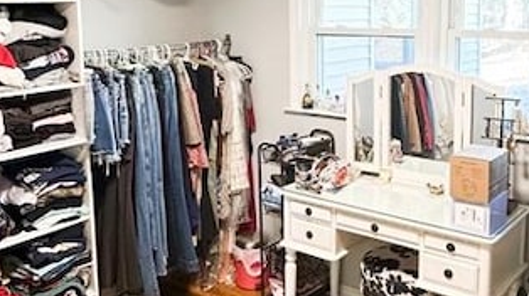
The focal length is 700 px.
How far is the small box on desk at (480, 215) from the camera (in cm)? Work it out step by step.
Opposite edges: (451, 213), (508, 213)
Physical span ≈ 23.5 cm
Span in pixels = 508 - 451 = 57 px
Distance from the camera = focal length × physical span / span in pixels = 700 × 23.5 / 57 = 288.6 cm
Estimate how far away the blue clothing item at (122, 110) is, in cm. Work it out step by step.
Opposite edges: (117, 71), (125, 148)
Physical span ≈ 37.8 cm
Span in pixels = √((125 - 117)² + (148 - 71)²) = 77 px
Distance from the camera = focal length × physical span / span in pixels = 700 × 37.8 / 77 = 343.6 cm
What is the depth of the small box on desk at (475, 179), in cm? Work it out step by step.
Opposite edges: (478, 145), (478, 206)
Physical span ≈ 25.2 cm
Span in pixels = 206 - 145 = 61 px
Distance from the camera = focal length × physical span / span in pixels = 700 × 25.2 / 61 = 289.2 cm
